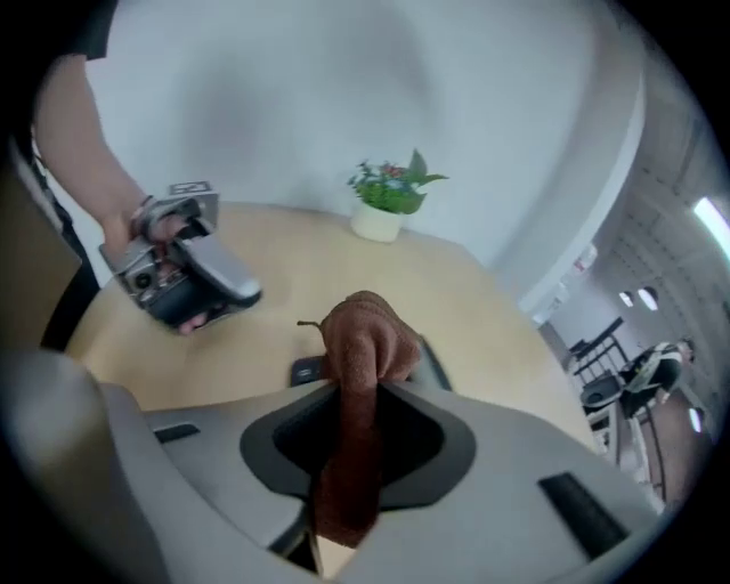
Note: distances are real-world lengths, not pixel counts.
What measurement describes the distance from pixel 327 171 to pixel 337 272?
0.31 meters

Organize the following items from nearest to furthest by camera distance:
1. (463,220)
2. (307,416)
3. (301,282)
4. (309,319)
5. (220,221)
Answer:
(307,416) < (309,319) < (301,282) < (220,221) < (463,220)

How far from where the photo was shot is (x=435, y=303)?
0.31 metres

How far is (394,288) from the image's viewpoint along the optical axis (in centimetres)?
30.4

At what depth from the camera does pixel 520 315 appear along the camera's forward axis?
41.0 centimetres

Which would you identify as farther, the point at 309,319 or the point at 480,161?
the point at 480,161

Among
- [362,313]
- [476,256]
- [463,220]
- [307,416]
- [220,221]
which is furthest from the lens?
[476,256]

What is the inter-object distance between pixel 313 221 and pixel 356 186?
0.444ft

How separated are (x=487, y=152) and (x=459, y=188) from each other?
17.9 cm

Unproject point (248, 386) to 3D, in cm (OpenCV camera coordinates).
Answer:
(-10.5, 8.7, 12.8)

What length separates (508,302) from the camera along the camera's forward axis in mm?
437

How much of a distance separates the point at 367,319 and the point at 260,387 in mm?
121

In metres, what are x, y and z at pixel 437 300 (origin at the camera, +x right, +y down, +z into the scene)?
(0.143, 0.019, 0.318)

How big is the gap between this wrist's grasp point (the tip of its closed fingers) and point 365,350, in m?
0.02

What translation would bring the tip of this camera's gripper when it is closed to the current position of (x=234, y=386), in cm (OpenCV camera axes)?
(-11.0, 3.3, 1.6)

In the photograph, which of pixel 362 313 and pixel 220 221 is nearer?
pixel 362 313

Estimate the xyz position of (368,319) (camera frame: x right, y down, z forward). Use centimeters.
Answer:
(0.3, 1.8, 10.6)

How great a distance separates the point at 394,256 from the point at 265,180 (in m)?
0.39

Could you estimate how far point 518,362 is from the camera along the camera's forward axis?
258 millimetres

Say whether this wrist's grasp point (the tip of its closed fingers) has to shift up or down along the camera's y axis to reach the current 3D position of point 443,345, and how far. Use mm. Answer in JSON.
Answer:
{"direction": "down", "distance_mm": 28}

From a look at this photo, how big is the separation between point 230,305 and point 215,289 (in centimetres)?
2.1

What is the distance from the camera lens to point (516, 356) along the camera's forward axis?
10.56 inches

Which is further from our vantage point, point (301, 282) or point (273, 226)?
point (273, 226)

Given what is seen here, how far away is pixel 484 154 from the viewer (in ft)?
1.42

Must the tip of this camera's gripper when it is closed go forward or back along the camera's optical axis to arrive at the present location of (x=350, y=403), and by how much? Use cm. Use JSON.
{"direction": "back", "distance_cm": 2.1}

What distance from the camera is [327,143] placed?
0.35m

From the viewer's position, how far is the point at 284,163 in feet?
1.16
